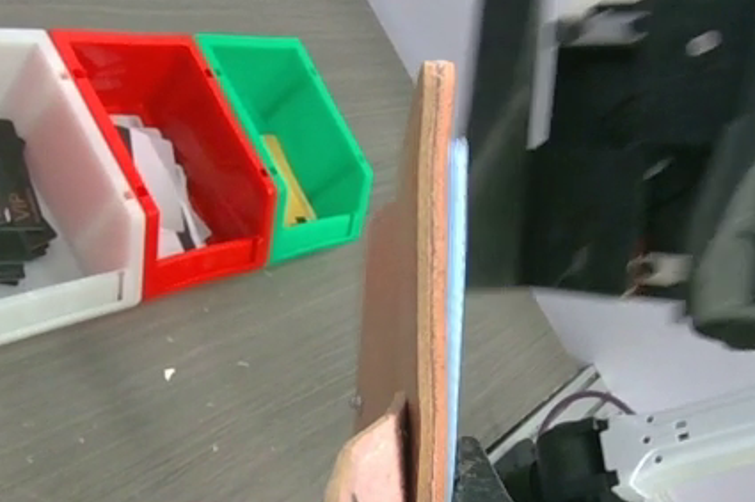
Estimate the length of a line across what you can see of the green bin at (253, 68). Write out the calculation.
Actual size ≈ 18.7 cm
Edges: (260, 36), (331, 248)
Apparent size = √((331 - 260)² + (248 - 36)²) = 224 px
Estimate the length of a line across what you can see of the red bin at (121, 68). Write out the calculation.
Actual size ≈ 18.4 cm
Edges: (135, 34), (221, 277)
Apparent size = √((221 - 135)² + (277 - 34)²) = 258 px
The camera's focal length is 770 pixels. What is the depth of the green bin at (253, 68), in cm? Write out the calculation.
Depth = focal length × actual size / apparent size = 770 × 18.7 / 224 = 64.3 cm
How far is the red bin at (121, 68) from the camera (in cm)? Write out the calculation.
Depth = focal length × actual size / apparent size = 770 × 18.4 / 258 = 54.9 cm
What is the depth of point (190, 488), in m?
0.527
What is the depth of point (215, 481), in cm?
54.3
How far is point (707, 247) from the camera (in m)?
0.179
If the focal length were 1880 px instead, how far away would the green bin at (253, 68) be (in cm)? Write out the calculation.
Depth = focal length × actual size / apparent size = 1880 × 18.7 / 224 = 156.9 cm
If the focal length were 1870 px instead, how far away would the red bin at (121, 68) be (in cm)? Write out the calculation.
Depth = focal length × actual size / apparent size = 1870 × 18.4 / 258 = 133.4 cm
